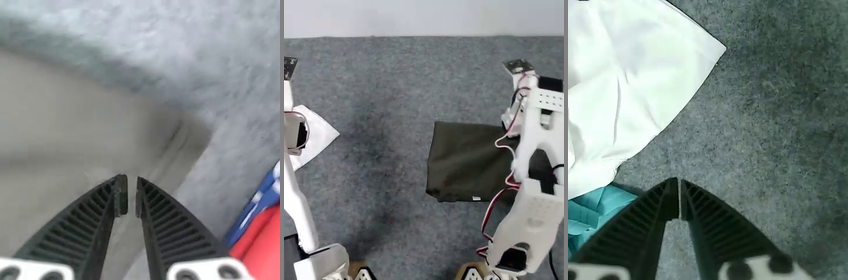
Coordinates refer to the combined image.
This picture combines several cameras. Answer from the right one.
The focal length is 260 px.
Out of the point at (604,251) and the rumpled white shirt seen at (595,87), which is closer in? The point at (604,251)
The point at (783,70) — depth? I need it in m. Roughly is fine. 0.22 metres
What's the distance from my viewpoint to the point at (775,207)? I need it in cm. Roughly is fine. 26 centimetres
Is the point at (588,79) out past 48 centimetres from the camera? No
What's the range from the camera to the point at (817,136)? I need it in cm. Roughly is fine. 24 centimetres
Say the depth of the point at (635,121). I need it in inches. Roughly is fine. 9 inches
